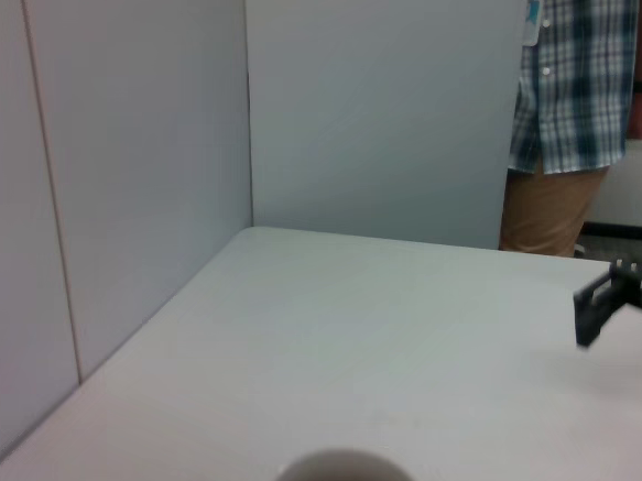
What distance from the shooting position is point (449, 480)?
46.1 centimetres

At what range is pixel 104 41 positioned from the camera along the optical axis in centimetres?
52.9

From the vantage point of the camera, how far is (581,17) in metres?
1.31

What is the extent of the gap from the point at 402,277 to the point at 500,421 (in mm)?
257

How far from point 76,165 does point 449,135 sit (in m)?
0.54

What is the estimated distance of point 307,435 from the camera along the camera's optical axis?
502 mm

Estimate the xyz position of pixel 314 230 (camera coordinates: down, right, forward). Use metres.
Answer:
(-0.014, -0.009, 0.935)

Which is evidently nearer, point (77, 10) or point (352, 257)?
point (77, 10)

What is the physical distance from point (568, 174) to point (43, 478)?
1.15m

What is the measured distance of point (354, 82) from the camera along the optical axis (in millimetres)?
861

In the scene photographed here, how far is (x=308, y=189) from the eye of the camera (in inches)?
35.83

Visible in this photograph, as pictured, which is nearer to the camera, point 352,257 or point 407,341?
point 407,341

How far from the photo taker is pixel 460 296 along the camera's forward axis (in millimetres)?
711

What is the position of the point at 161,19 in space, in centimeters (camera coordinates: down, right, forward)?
(-20.1, -14.5, 61.0)

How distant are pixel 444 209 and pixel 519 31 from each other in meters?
0.25

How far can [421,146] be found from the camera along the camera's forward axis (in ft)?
2.98

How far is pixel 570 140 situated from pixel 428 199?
53.4 cm

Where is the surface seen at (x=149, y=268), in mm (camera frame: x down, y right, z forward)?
(27, -166, 648)

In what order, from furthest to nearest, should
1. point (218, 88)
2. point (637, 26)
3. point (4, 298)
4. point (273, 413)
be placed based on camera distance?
point (637, 26) → point (218, 88) → point (273, 413) → point (4, 298)

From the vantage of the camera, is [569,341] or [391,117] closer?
[569,341]

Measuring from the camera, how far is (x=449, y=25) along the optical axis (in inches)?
33.50

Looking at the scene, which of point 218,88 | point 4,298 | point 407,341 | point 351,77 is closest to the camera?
point 4,298

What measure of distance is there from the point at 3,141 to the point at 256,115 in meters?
0.45
